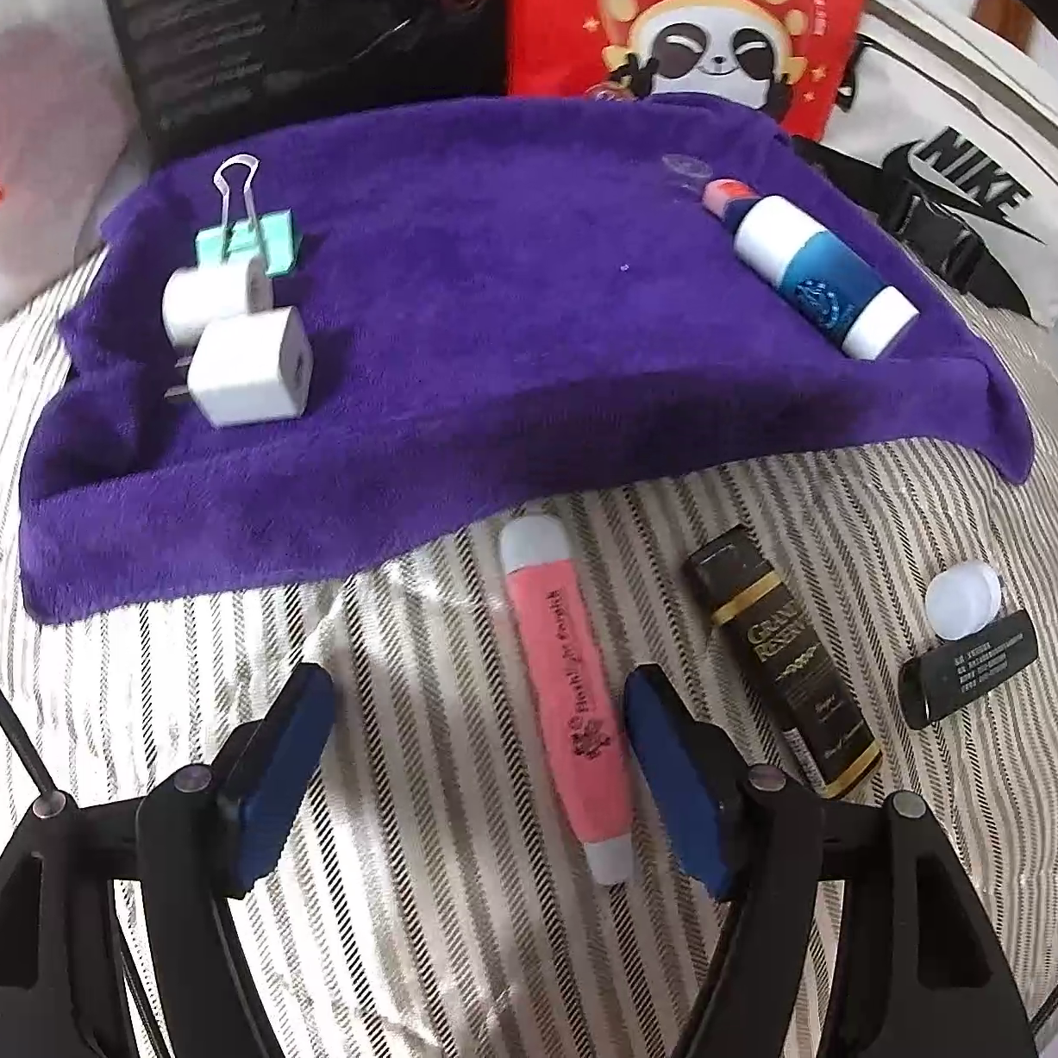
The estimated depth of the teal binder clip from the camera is 17.2 centimeters.
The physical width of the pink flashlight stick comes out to 1.7 centimeters.
